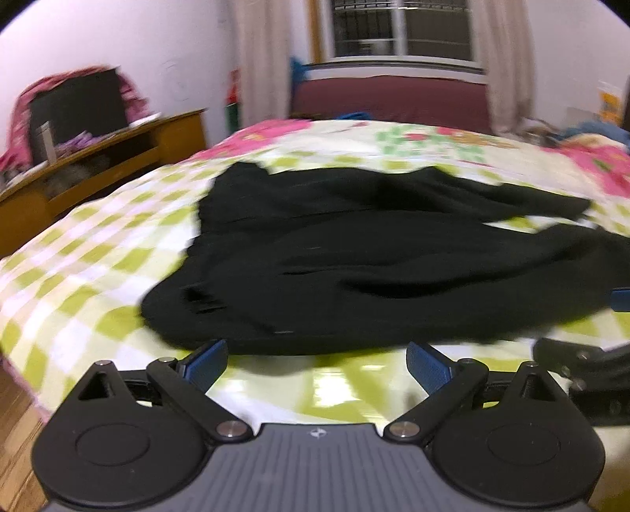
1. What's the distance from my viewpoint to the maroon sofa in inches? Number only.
74.0
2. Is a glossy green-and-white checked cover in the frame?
yes
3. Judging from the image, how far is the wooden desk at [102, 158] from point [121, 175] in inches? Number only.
6.9
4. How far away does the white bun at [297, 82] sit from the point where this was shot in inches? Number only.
no white bun in this image
